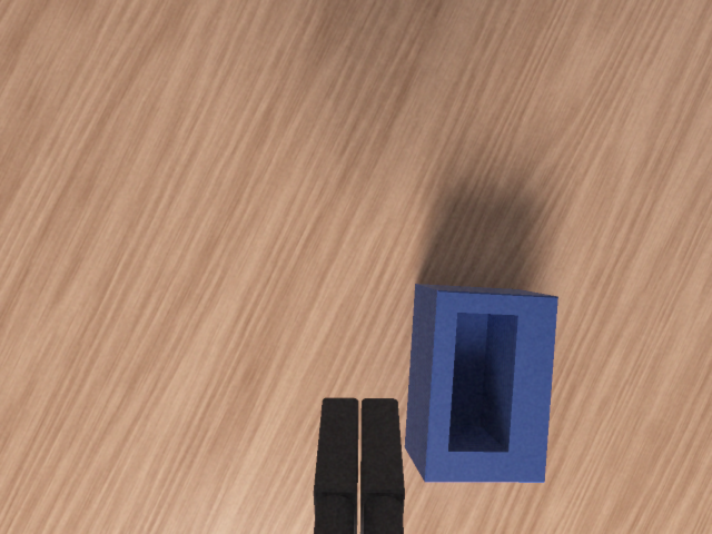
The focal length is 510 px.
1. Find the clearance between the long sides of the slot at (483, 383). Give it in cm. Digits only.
2.1
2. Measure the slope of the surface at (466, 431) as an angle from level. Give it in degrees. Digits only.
89
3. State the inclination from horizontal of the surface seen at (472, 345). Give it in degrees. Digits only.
0
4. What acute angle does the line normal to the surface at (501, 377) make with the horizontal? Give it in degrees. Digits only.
0
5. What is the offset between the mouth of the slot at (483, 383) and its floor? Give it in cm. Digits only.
2.6
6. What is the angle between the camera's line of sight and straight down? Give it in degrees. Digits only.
8
